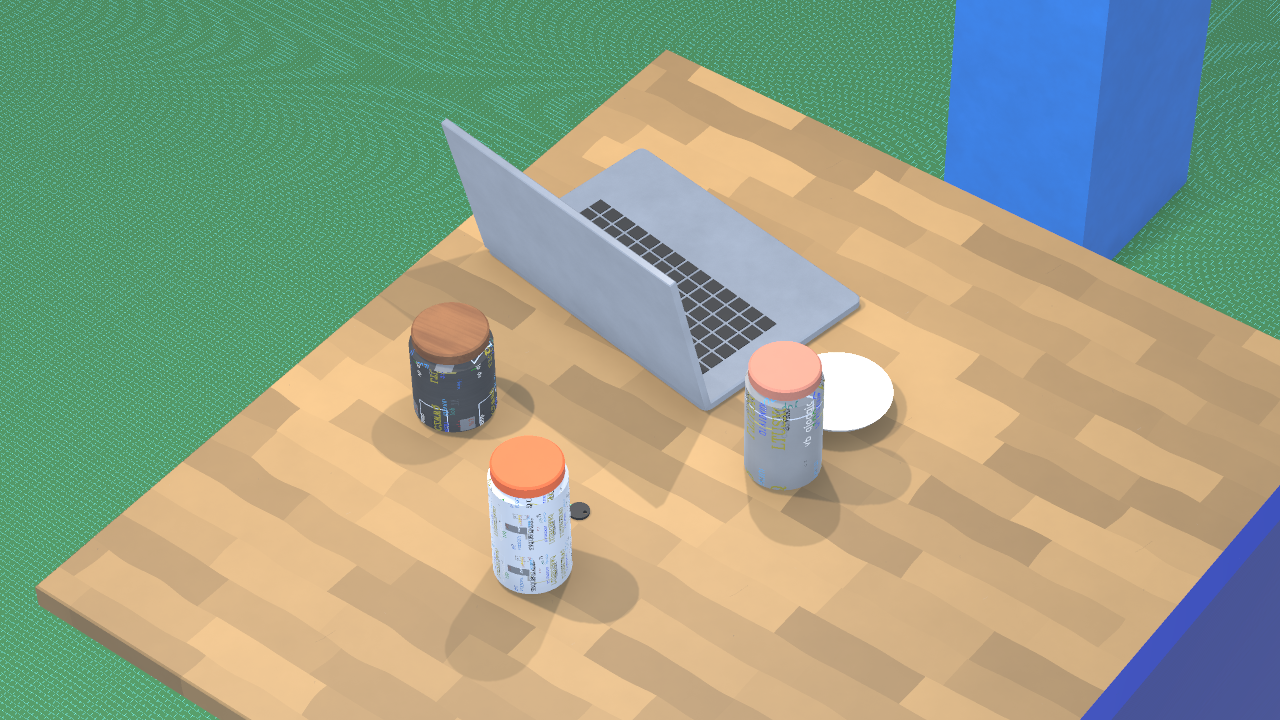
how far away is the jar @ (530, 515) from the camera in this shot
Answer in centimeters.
305cm

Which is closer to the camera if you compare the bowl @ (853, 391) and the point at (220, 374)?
the bowl @ (853, 391)

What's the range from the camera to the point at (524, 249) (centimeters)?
338cm

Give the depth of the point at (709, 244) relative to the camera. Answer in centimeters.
346cm

